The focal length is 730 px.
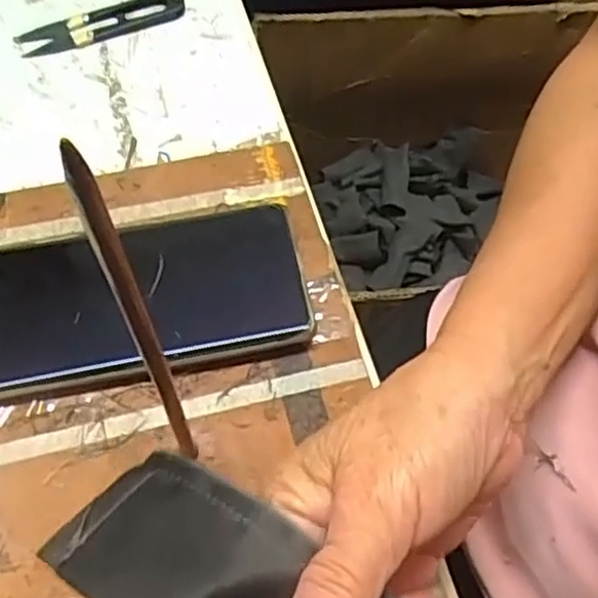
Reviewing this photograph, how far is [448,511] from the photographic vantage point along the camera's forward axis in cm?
22.8

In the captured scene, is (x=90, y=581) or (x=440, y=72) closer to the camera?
(x=90, y=581)

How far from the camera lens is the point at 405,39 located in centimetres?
81.1

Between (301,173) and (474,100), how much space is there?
624 millimetres

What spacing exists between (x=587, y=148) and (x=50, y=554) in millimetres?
246

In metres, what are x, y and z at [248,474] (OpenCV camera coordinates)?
(-0.022, 0.076, 0.321)

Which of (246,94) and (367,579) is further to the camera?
(246,94)

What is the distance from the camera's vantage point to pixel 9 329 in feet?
1.074

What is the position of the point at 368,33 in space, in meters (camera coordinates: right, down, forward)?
(0.078, -0.295, 0.799)

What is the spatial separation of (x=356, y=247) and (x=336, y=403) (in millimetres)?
574

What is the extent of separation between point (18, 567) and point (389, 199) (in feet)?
2.321

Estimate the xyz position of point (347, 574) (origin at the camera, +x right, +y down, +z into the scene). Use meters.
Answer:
(0.014, 0.078, 0.212)

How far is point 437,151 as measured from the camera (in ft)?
3.440

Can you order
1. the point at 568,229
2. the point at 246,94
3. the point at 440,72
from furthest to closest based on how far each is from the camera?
1. the point at 440,72
2. the point at 246,94
3. the point at 568,229

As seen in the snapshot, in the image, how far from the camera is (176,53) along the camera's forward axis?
425 millimetres

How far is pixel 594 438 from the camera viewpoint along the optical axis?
0.297 m

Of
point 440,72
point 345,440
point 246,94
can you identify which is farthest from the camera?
point 440,72

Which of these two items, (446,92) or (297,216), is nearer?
(297,216)

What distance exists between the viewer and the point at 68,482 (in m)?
0.312

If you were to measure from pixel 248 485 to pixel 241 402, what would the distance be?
0.121ft

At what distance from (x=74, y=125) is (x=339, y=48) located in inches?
19.44

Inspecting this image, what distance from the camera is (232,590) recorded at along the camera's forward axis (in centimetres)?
21.9

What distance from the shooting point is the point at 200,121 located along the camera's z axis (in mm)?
409
